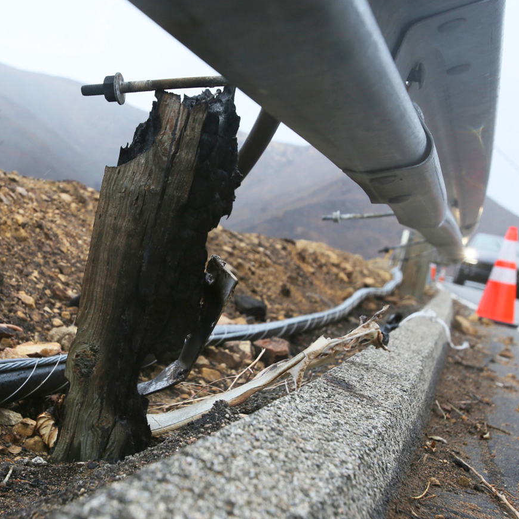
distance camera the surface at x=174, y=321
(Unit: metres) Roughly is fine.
1.3
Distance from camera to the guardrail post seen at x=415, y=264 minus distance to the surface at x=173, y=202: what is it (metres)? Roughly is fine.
3.1
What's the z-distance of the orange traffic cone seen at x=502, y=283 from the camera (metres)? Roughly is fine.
4.0
